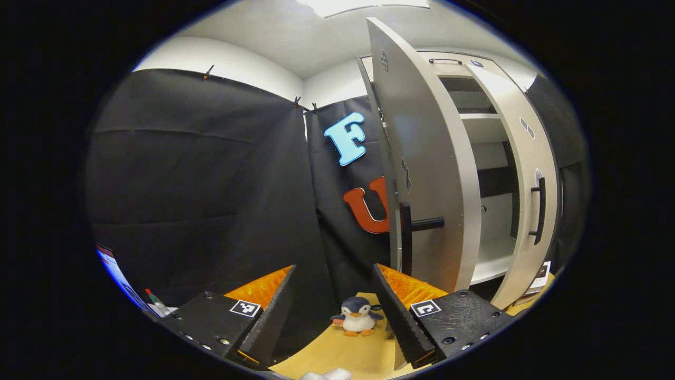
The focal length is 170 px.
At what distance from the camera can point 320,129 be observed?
106.6 centimetres

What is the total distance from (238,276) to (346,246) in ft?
2.173

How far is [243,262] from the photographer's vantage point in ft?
2.002

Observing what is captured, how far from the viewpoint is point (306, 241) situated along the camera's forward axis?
35.83 inches

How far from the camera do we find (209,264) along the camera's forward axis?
0.483 meters

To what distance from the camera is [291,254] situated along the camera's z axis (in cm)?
82.0

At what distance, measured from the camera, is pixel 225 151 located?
23.55 inches

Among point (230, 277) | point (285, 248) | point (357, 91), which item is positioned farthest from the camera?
point (357, 91)

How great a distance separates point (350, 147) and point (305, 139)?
12.12 inches

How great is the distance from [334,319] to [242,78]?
188.1 cm

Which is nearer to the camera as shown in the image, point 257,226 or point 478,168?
point 478,168

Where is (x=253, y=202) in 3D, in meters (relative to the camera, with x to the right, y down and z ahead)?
(-0.381, 0.055, 0.708)

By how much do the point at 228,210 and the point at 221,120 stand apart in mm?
454

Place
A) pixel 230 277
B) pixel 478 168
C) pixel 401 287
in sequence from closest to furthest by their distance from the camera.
pixel 401 287 < pixel 478 168 < pixel 230 277

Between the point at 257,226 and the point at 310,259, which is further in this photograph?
the point at 310,259

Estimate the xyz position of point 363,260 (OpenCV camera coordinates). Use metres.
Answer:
(0.168, 0.489, 0.972)

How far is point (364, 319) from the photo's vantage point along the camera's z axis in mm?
447

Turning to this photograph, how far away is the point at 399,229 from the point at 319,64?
2.060 meters

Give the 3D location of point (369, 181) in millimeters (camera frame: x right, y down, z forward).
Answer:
(185, -71, 941)

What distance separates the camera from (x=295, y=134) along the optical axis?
3.148 feet

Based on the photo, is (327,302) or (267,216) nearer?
(267,216)

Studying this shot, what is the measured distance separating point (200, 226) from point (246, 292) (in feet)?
2.043

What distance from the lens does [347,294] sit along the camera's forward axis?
989mm
